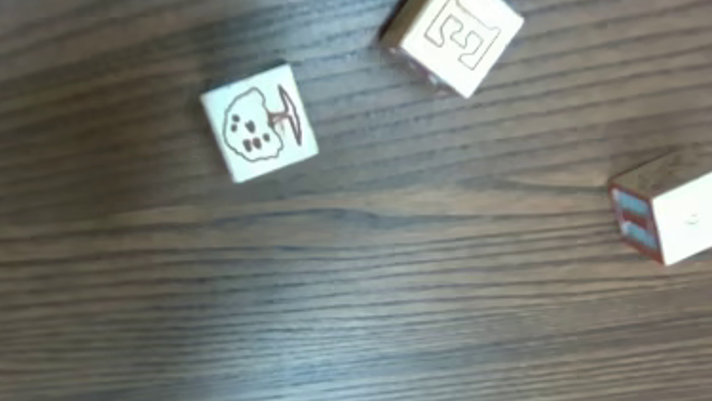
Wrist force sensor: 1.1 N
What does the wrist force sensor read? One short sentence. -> The wrist force sensor reads 1.1 N.
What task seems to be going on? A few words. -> Picking up or arranging blocks
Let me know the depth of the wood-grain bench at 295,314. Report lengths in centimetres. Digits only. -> 25
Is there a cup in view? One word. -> No
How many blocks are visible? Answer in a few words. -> Three blocks
